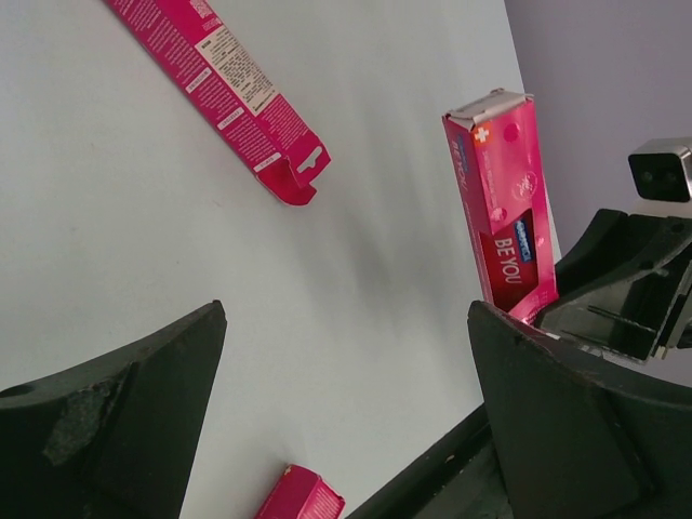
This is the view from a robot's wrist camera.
Query: So which is further, pixel (146, 416) or pixel (399, 342)? Use a full sentence.
Result: Given pixel (146, 416) and pixel (399, 342), the farther one from the lens is pixel (399, 342).
Query: Need depth of pixel (78, 65) from the camera. Use a full sentence.
Result: Pixel (78, 65) appears at a camera distance of 9.5 inches.
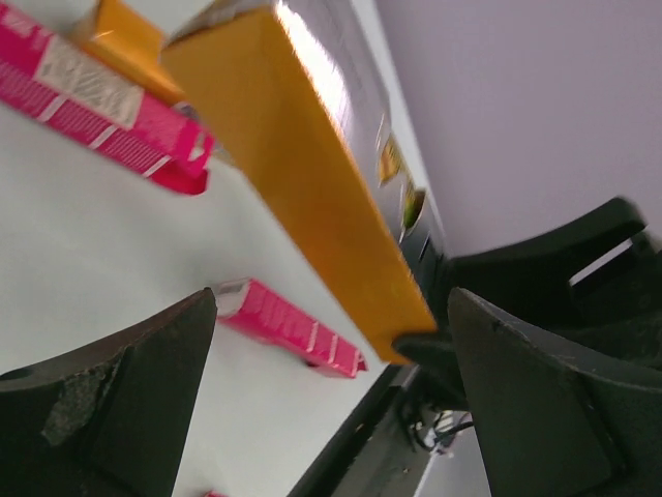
Query: So which is further, pixel (249, 226) or pixel (608, 75)? Use a full sentence.
Result: Given pixel (249, 226) and pixel (608, 75), the farther one from the lens is pixel (608, 75).
Query: Need depth of pixel (317, 100) from the camera. Use a full sentence.
Result: Pixel (317, 100) appears at a camera distance of 4.6 inches.
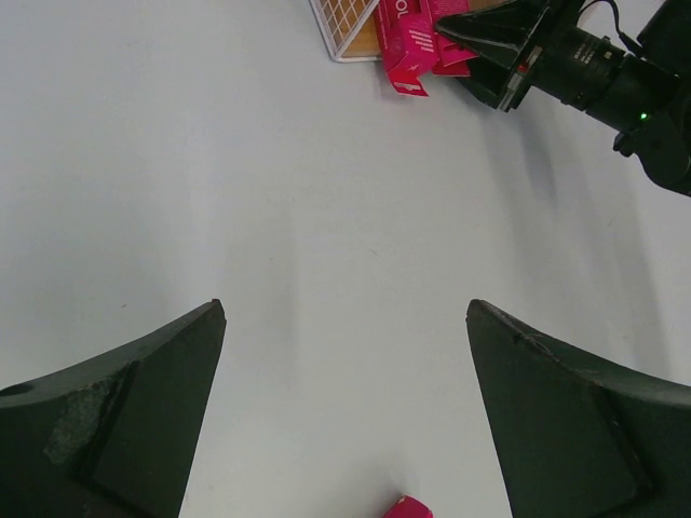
Query: So which is further, pixel (184, 280) or pixel (583, 40)? Use a full sentence.
Result: Given pixel (184, 280) and pixel (583, 40), the farther one from the lens is pixel (583, 40).
Query: Need depth of pixel (339, 168) from the camera. Use a full sentence.
Result: Pixel (339, 168) appears at a camera distance of 14.0 inches.
